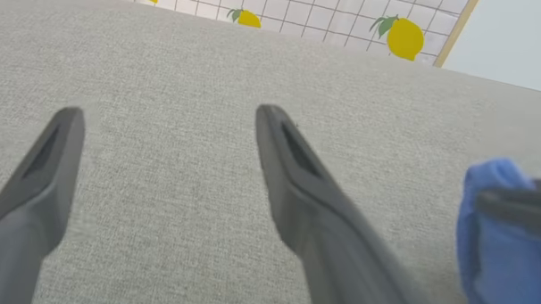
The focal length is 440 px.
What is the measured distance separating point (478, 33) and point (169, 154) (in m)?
1.070

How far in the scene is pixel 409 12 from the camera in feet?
3.222

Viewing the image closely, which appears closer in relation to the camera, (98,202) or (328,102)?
(98,202)

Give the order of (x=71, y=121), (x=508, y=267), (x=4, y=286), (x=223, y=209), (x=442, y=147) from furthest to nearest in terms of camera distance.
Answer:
(x=442, y=147) → (x=223, y=209) → (x=508, y=267) → (x=71, y=121) → (x=4, y=286)

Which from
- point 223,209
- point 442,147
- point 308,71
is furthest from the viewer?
point 308,71

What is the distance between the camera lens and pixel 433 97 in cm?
43.4

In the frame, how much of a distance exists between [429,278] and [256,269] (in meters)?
0.094

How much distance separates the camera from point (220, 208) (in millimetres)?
251

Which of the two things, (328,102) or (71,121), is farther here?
(328,102)

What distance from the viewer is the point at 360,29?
100.1cm

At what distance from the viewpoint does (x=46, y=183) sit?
0.249 ft

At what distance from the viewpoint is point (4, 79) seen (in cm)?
27.9

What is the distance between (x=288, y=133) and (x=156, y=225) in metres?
0.152

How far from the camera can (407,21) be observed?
993mm

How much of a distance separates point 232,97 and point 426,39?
80.1 cm

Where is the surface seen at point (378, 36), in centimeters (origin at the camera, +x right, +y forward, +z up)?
(23.2, 101.0, 25.6)

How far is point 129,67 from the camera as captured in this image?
33.0 cm

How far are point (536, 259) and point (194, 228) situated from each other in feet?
0.485

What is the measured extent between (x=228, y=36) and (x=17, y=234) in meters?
0.389

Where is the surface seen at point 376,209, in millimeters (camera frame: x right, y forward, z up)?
(60, 289, -32)

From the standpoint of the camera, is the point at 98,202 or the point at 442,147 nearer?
the point at 98,202

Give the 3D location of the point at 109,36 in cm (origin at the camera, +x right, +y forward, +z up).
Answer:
(-14.2, 36.4, 10.4)

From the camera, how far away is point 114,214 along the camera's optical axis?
0.739 feet
